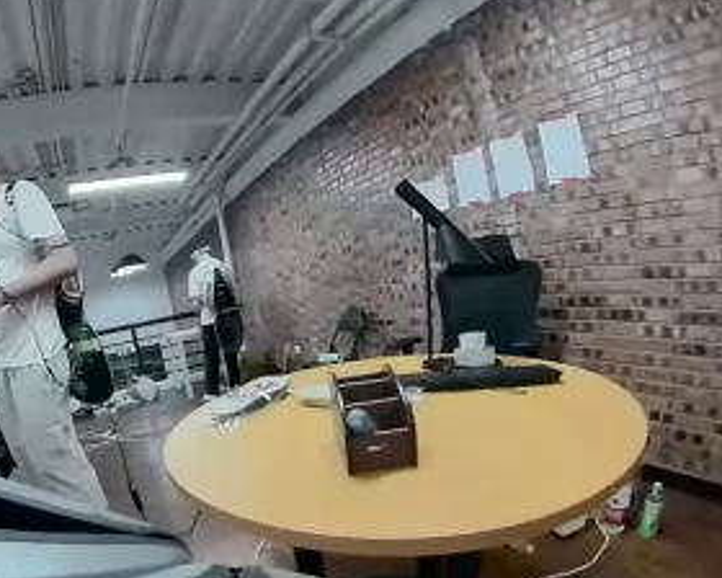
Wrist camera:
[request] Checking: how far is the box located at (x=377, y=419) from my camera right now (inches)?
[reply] 23.0 in from the camera.
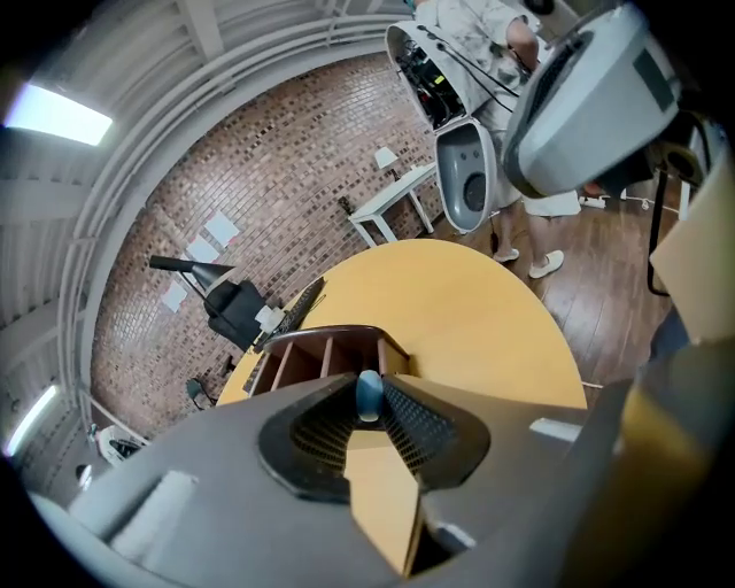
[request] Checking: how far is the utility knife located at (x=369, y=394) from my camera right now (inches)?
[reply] 4.3 in from the camera.
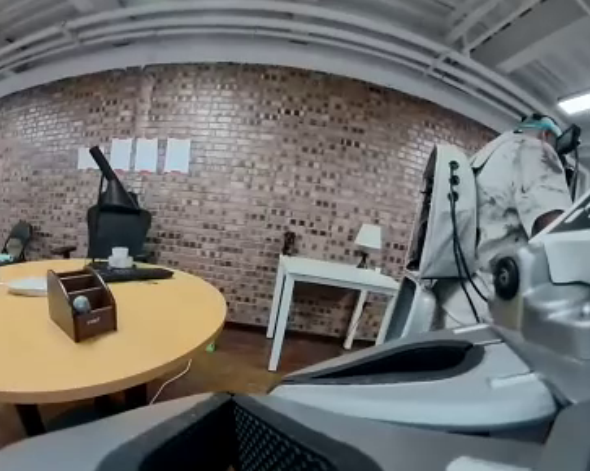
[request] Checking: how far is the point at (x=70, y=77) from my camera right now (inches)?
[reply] 67.9 in from the camera.
